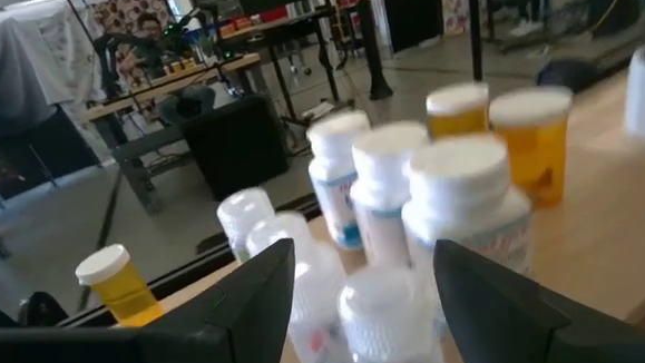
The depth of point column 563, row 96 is 0.2 m.
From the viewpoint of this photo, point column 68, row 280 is 2.1 m away.
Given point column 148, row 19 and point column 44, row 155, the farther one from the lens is point column 44, row 155.
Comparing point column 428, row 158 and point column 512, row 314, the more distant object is point column 428, row 158.
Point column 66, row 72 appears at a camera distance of 3.5 m.
